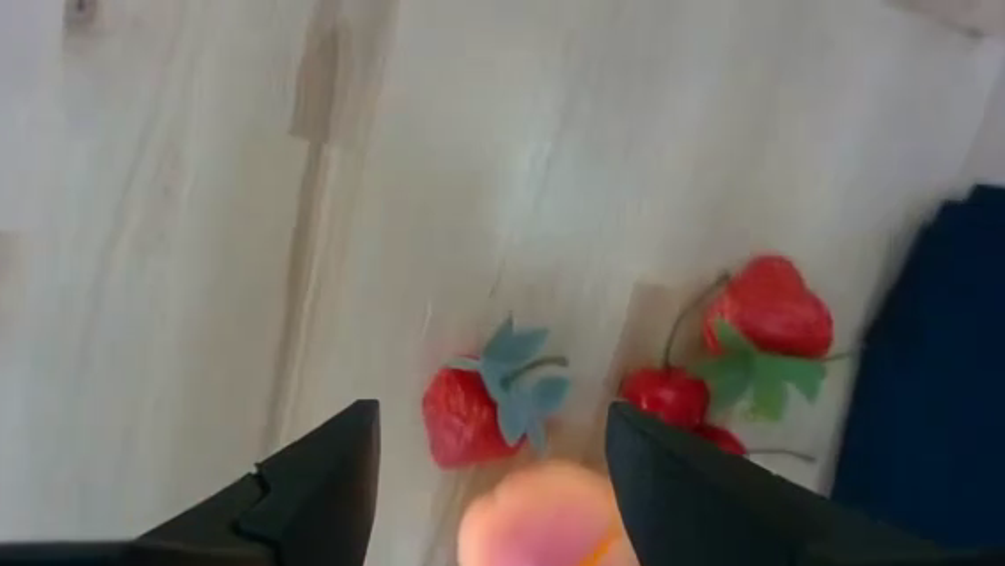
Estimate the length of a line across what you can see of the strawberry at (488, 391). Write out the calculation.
Real size ≈ 4.6 cm
Edges: (422, 405), (561, 377)
Apparent size = √((561 − 422)² + (405 − 377)²) = 142 px
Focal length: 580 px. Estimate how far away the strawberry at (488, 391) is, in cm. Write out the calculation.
Depth = focal length × real size ÷ apparent size = 580 × 4.6 ÷ 142 = 18.8 cm
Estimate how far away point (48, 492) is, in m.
0.192
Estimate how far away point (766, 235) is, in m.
0.180
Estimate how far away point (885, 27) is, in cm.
16.9
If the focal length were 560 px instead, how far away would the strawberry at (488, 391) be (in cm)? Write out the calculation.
Depth = focal length × real size ÷ apparent size = 560 × 4.6 ÷ 142 = 18.1 cm
